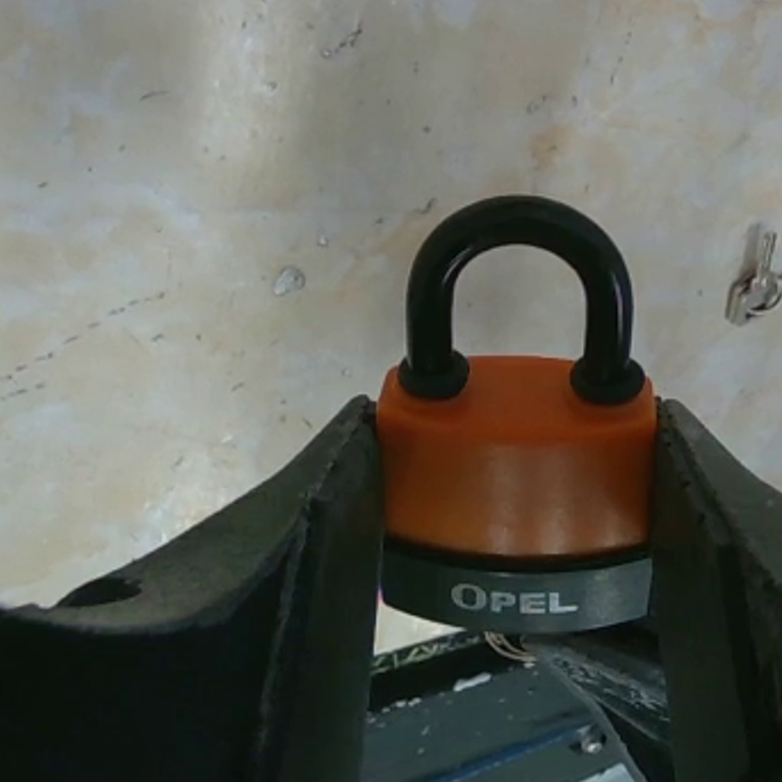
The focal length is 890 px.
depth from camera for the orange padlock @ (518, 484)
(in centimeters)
13.0
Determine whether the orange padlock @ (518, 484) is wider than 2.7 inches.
Nope.
